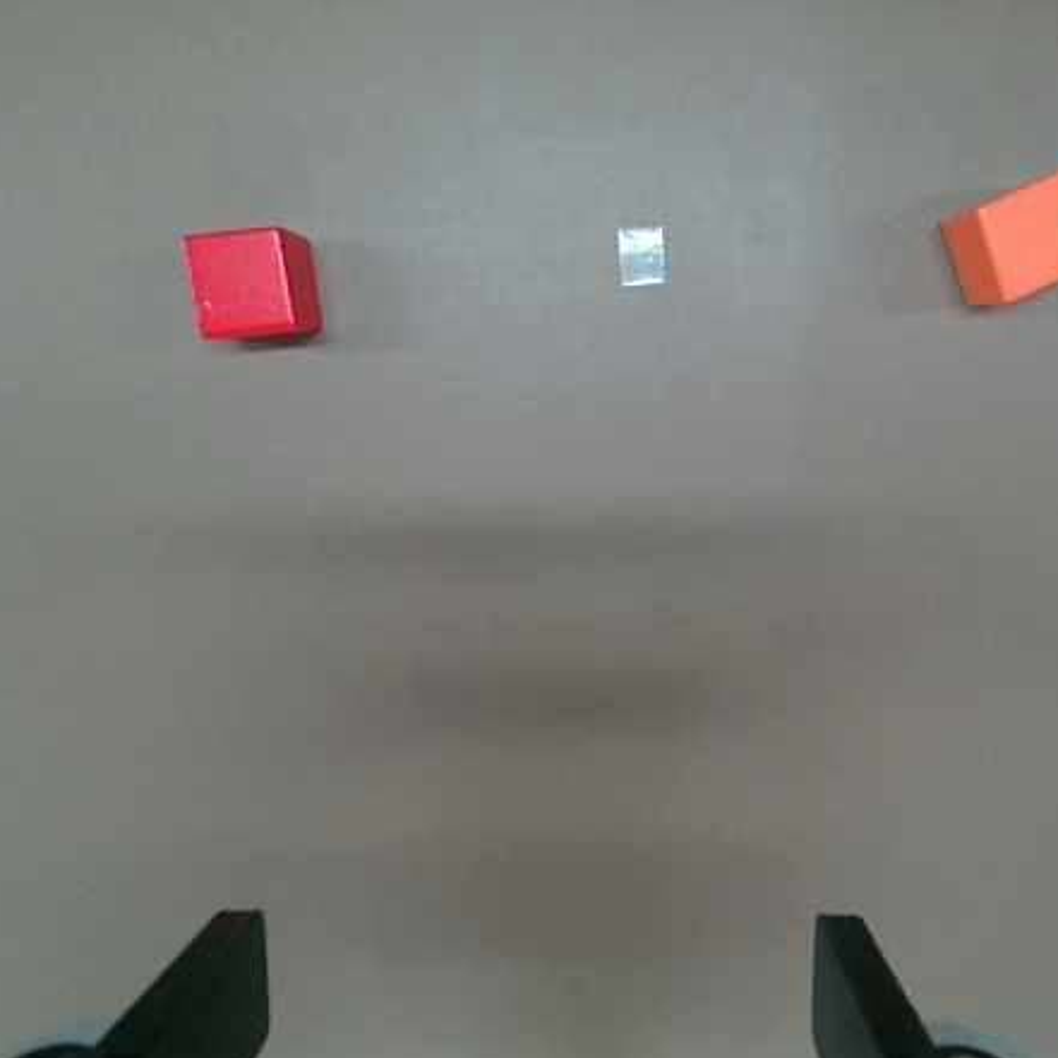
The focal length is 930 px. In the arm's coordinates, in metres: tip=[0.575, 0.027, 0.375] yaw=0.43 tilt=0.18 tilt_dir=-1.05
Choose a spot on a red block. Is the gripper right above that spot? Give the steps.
Red block: at (250, 274)
Where the gripper would land: (571, 515)
Offset right in the image ≈ -0.153 m
Offset up in the image ≈ 0.134 m
Image right, in the arm's axes = (cos(yaw), sin(yaw)) = (cos(0.43), sin(0.43)) = (0.909, 0.417)
Image up, in the arm's axes = (-sin(yaw), cos(yaw)) = (-0.417, 0.909)
Move = offset right × image right + offset up × image up = -0.153 × (0.909, 0.417) + 0.134 × (-0.417, 0.909) = (-0.195, 0.058) m
New position = tip + move = (0.575, 0.027) + (-0.195, 0.058) = (0.380, 0.085) m
Length of the move = √((-0.195)² + 0.058²) = 0.203 m
Lined up (within 0.02 m)? 0.203 ≥ 0.02, so no
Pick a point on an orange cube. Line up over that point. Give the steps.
Orange cube: at (1018, 243)
Where the gripper would land: (571, 515)
Offset right in the image ≈ 0.229 m
Offset up in the image ≈ 0.140 m
Image right, in the arm's axes = (cos(yaw), sin(yaw)) = (cos(0.43), sin(0.43)) = (0.909, 0.417)
Image up, in the arm's axes = (-sin(yaw), cos(yaw)) = (-0.417, 0.909)
Move = offset right × image right + offset up × image up = 0.229 × (0.909, 0.417) + 0.140 × (-0.417, 0.909) = (0.150, 0.223) m
New position = tip + move = (0.575, 0.027) + (0.150, 0.223) = (0.725, 0.250) m
Length of the move = √(0.150² + 0.223²) = 0.269 m
Lined up before moving (within 0.02 m)? 0.269 ≥ 0.02, so no
